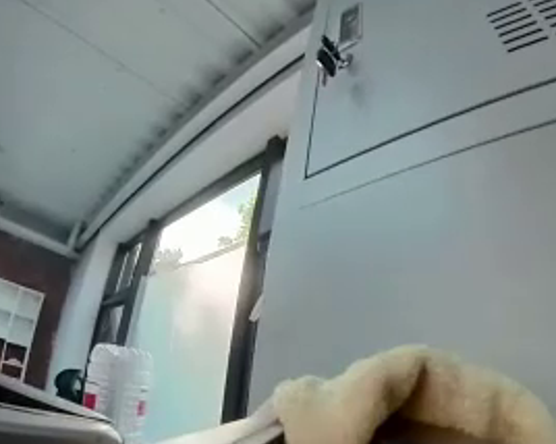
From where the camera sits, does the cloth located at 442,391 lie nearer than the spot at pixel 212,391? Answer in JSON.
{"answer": true}
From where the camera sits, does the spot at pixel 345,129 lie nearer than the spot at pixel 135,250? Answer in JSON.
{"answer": true}
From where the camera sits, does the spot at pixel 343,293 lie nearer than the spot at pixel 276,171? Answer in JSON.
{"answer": true}
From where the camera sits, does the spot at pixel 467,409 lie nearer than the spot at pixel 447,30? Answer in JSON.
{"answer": true}
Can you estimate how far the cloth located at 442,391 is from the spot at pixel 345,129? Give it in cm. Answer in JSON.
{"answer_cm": 21.6}
